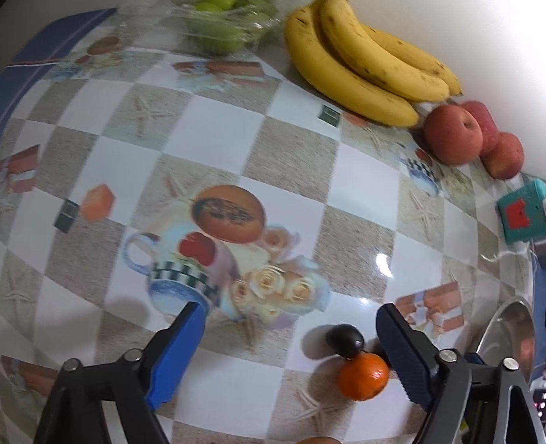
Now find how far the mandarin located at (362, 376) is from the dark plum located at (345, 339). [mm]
28 mm
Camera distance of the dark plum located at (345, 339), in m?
0.135 m
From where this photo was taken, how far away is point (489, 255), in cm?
21.0 cm
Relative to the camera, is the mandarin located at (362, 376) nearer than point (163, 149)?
Yep
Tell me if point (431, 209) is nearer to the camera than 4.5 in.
Nope
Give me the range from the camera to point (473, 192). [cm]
23.1 cm
